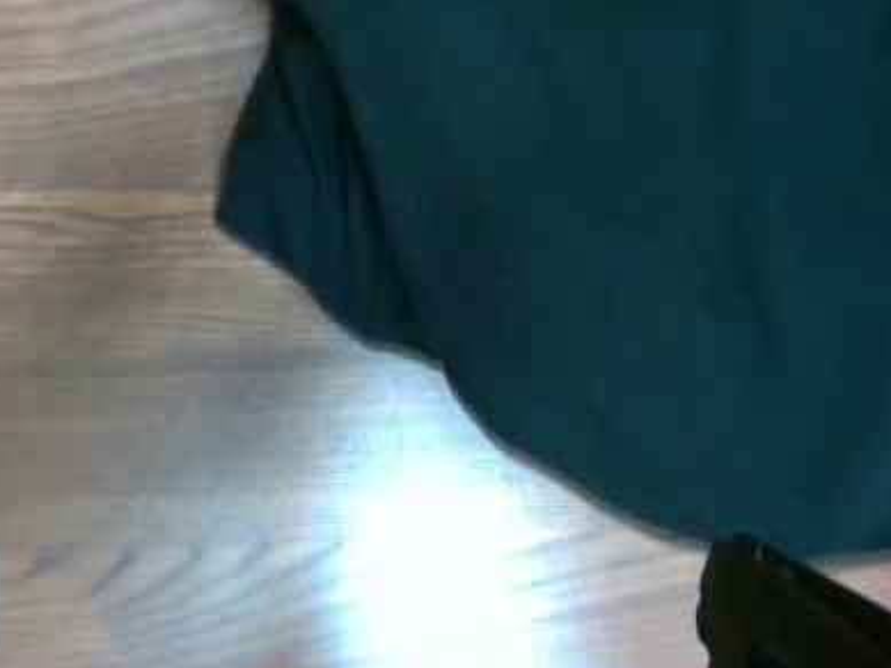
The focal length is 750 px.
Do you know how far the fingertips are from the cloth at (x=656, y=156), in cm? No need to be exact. About 23 centimetres.
